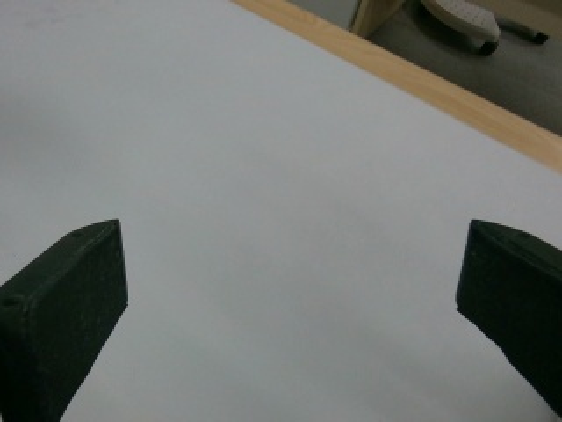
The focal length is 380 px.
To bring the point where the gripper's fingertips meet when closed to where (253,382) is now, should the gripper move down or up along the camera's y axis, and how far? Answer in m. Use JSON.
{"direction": "down", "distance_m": 0.085}

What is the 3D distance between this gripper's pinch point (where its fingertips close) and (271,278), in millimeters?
133

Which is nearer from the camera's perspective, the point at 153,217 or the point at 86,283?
the point at 86,283

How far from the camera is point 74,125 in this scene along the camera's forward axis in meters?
0.285

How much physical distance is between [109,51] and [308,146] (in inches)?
8.09

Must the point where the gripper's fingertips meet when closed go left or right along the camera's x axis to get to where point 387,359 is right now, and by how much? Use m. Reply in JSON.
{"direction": "right", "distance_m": 0.059}

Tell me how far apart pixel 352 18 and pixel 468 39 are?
24.63 inches

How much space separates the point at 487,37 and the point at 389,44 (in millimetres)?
402

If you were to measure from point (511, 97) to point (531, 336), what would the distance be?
1.713 m

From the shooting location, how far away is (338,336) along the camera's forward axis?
0.227 metres

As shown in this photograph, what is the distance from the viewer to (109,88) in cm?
31.4

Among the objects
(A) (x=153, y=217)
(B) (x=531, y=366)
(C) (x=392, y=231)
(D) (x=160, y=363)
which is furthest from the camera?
(C) (x=392, y=231)

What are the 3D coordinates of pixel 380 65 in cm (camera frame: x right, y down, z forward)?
(10.9, -16.1, 42.9)

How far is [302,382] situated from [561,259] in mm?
161

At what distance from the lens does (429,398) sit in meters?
0.216

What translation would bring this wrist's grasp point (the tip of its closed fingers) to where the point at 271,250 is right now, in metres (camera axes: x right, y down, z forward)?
(-0.009, 0.020, 0.139)

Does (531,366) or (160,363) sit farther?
(160,363)

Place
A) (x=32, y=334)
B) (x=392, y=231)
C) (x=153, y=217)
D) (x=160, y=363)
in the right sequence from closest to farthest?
(x=32, y=334) < (x=160, y=363) < (x=153, y=217) < (x=392, y=231)

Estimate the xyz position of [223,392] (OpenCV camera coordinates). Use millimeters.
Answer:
(-30, 95, 197)

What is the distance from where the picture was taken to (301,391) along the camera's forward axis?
205 mm

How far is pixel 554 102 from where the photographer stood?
152.6cm

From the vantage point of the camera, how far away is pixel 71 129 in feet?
0.927

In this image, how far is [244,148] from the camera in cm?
30.0

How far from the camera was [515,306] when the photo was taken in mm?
82

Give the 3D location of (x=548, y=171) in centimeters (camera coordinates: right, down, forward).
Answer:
(23.2, -3.4, 34.3)

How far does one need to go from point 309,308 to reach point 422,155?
0.175 meters
